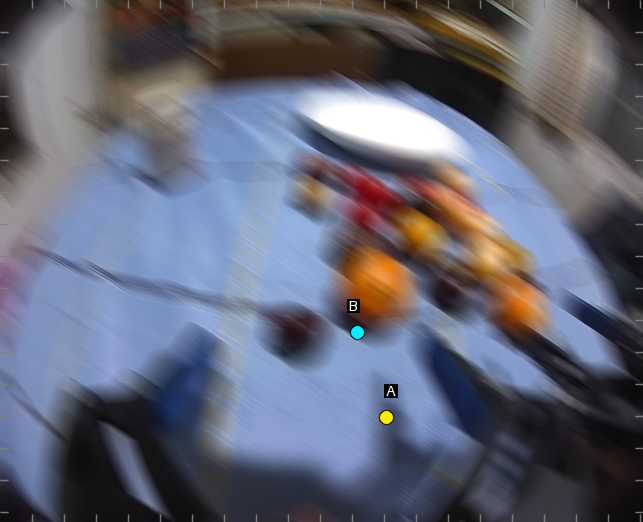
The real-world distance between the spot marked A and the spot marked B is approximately 6.2 cm.
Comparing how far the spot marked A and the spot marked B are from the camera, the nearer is the spot marked A.
